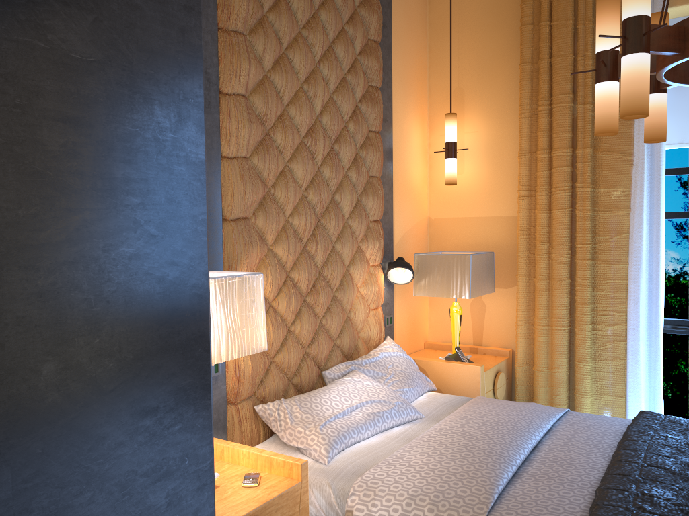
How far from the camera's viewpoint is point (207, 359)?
1091 mm

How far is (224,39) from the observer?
2742 mm

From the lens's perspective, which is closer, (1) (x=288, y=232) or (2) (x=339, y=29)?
(1) (x=288, y=232)

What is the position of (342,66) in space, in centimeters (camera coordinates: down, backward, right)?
(-123, -358, -1)

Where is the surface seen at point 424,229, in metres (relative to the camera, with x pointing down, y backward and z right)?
(-0.33, -4.77, 0.64)

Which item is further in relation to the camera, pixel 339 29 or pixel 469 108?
pixel 469 108

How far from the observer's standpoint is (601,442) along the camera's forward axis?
2.85 m

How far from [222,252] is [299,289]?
0.62 metres

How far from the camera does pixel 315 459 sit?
2.72m

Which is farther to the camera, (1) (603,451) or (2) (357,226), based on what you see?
(2) (357,226)

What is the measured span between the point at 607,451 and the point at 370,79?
257 centimetres

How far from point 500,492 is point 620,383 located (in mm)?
2079

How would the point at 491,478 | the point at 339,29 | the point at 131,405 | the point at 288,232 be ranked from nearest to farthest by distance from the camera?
the point at 131,405
the point at 491,478
the point at 288,232
the point at 339,29

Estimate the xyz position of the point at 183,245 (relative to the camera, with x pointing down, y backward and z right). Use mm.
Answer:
(-43, -1035, -280)

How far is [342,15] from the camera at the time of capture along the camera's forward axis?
140 inches

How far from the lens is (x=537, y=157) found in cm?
414

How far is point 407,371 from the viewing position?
3.72 metres

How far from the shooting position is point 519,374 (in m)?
4.30

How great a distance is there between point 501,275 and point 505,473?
7.48 feet

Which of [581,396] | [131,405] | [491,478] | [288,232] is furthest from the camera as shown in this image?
[581,396]

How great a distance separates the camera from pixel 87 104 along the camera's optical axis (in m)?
0.88

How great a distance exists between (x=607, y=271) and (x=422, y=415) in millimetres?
1712

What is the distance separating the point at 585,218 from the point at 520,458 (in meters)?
1.98
